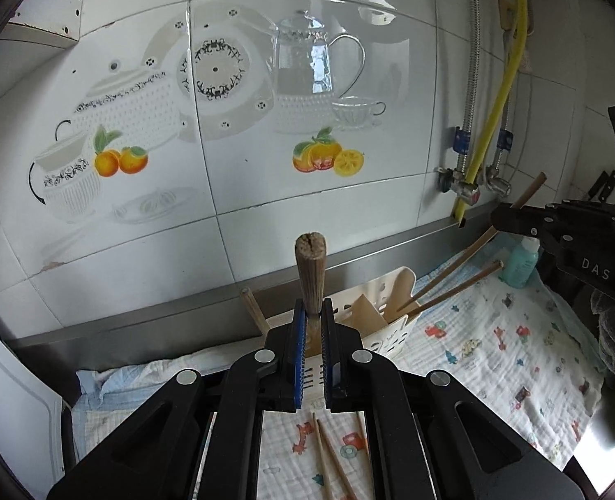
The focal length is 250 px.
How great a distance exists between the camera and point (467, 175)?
0.415 m

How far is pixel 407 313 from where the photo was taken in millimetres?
302

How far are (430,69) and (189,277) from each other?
17.77 inches

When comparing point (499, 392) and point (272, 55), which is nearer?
point (272, 55)

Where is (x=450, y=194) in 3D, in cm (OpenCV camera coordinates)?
(28.0, -10.8, 43.3)

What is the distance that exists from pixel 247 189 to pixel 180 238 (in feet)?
0.331

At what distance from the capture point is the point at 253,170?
270 millimetres

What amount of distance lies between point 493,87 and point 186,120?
540 millimetres

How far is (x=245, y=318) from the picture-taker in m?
0.356

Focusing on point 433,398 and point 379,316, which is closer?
point 433,398

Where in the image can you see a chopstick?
(310, 264)

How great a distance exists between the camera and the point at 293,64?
0.215 m

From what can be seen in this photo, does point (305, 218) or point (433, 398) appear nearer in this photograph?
point (433, 398)

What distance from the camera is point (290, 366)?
7.5 cm

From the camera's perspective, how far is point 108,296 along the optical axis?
27.2 cm

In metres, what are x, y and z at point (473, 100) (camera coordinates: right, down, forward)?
(0.251, -0.225, 0.273)

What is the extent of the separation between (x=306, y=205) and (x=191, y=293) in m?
0.201

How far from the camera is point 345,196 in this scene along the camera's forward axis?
1.116ft
